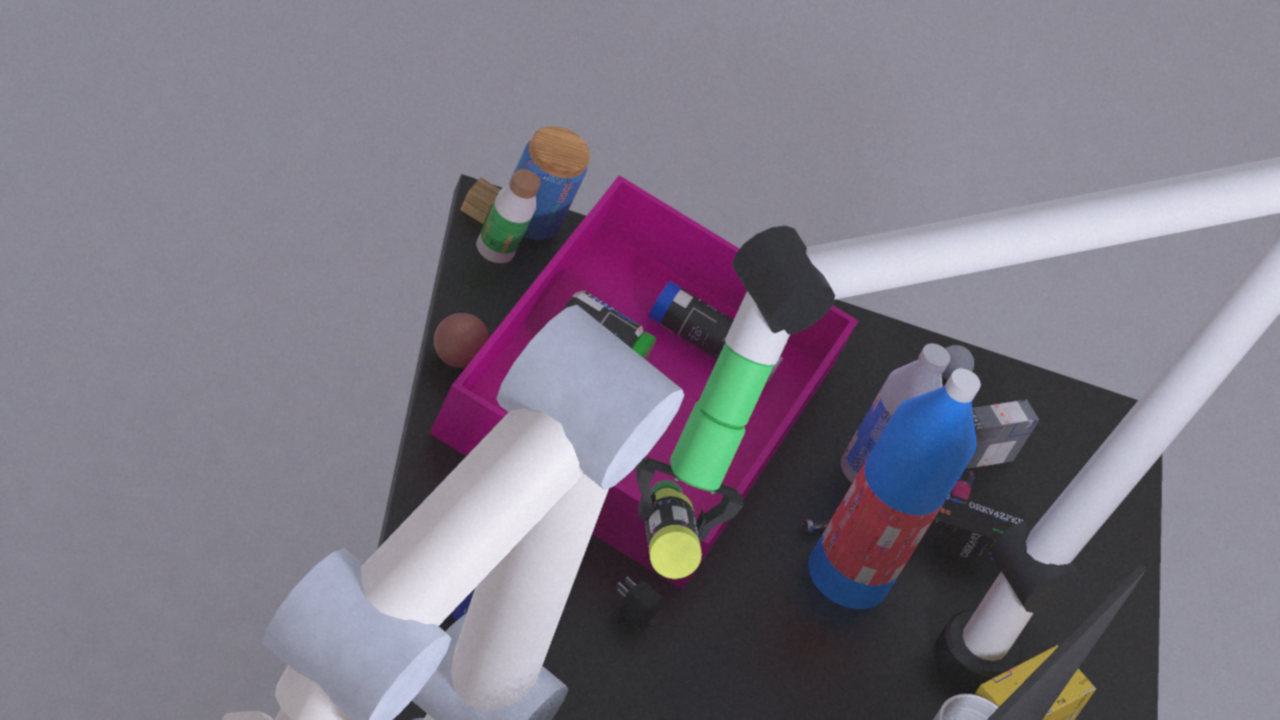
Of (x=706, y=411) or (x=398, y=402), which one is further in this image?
(x=398, y=402)

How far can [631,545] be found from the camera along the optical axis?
151.35 inches

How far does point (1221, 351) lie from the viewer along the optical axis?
3.585 meters

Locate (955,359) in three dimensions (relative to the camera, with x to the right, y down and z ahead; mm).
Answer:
(341, -1, 4157)

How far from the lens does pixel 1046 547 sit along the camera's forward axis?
3.763 meters

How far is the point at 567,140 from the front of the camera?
13.323 feet

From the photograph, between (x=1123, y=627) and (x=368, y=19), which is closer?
(x=1123, y=627)

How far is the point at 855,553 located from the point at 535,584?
0.714 m

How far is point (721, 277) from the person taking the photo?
13.524 ft

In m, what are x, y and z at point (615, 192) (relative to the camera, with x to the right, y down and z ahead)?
(-0.026, -0.179, 4.104)

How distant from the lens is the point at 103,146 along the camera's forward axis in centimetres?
517.8

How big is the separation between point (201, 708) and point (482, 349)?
933mm

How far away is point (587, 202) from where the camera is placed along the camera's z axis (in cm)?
542.7

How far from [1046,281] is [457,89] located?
0.914 meters

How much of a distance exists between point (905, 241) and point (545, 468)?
0.487m

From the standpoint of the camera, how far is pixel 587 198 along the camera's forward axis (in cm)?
543.3

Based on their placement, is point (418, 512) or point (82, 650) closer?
point (418, 512)
